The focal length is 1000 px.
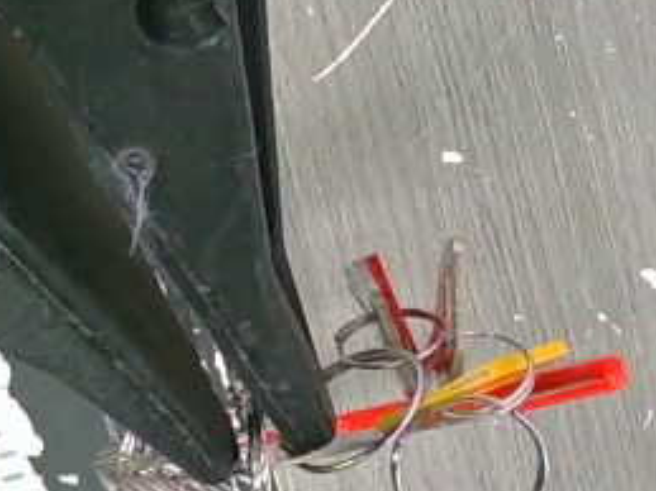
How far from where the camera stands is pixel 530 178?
46.9 centimetres

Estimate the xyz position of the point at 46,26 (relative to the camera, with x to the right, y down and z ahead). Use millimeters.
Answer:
(-22, -17, 78)

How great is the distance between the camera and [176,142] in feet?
0.310

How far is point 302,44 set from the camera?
0.474m

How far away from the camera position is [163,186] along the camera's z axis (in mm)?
97

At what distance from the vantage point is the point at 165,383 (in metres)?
0.123

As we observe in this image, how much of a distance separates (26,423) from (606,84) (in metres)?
0.311

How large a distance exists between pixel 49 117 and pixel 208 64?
0.044 m

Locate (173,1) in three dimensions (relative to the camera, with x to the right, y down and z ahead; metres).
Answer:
(-0.012, -0.019, 0.083)

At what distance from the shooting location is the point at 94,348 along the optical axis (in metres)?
0.111

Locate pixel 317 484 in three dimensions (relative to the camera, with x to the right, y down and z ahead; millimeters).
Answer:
(-5, 113, 461)

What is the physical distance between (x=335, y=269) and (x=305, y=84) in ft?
0.281

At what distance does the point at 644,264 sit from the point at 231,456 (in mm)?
364

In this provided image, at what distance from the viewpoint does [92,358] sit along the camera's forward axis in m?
0.112

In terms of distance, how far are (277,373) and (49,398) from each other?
1.196 feet

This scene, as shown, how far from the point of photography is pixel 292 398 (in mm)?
131

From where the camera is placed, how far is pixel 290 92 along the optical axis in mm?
473
